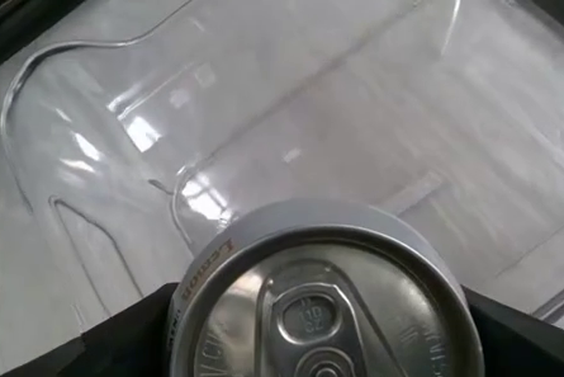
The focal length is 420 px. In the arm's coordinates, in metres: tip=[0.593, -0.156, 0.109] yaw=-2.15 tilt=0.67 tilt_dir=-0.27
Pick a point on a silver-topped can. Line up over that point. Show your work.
Silver-topped can: pixel (325, 366)
Where the gripper would land: (316, 300)
Offset right in the image ≈ 0.006 m
Offset up in the image ≈ -0.014 m
Image right, in the arm's axes = (cos(yaw), sin(yaw)) = (cos(-2.15), sin(-2.15)) = (-0.547, -0.837)
Image up, in the arm's axes = (-sin(yaw), cos(yaw)) = (0.837, -0.547)
Move = offset right × image right + offset up × image up = 0.006 × (-0.547, -0.837) + (-0.014) × (0.837, -0.547) = (-0.015, 0.003) m
New position = tip + move = (0.593, -0.156) + (-0.015, 0.003) = (0.578, -0.153) m
Distance to move = √((-0.015)² + 0.003²) = 0.015 m
Lined up before the move (within 0.02 m)? 0.015 < 0.02, so yes
